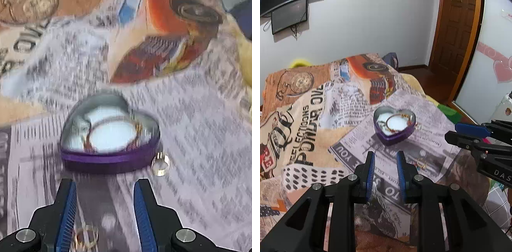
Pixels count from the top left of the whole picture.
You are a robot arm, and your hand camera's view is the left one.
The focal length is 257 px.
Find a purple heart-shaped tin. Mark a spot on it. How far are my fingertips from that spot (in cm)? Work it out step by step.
Where the fingertips would meet: pixel (103, 195), depth ~ 12.9 cm
Purple heart-shaped tin: pixel (109, 159), depth ~ 23.4 cm
Forward = object depth - fingertip depth = 23.4 - 12.9 = 10.5 cm
Right of the fingertips ~ 0.6 cm
Down from the fingertips ~ -0.4 cm
Total distance = sqrt(forward**2 + right**2 + down**2) = sqrt(10.5**2 + 0.6**2 + (-0.4)**2) = 10.5 cm
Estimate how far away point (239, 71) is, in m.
0.383
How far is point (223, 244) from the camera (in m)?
0.167
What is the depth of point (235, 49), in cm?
42.7
